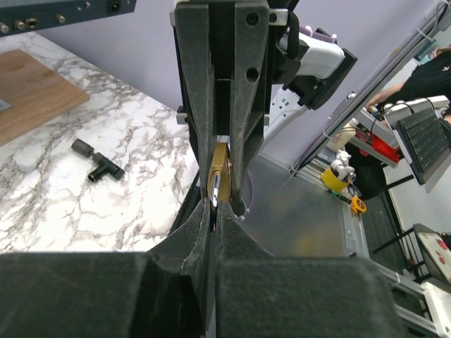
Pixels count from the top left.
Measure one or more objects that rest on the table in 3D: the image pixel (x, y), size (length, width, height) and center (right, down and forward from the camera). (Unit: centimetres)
black T-shaped connector: [106, 166], [12.9, 5.9, 2.5], [-29.6, -0.9, 61.2] cm

